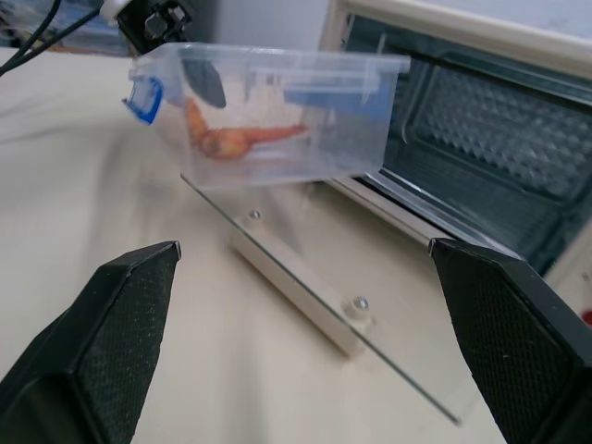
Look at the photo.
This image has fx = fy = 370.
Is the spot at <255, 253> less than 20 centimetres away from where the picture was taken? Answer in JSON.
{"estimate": false}
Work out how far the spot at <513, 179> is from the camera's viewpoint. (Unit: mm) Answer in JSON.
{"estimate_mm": 413}
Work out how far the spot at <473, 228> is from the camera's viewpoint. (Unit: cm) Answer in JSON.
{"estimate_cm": 34.1}
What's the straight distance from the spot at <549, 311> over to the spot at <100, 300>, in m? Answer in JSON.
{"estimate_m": 0.079}
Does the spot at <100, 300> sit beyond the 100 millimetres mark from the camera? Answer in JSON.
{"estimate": false}
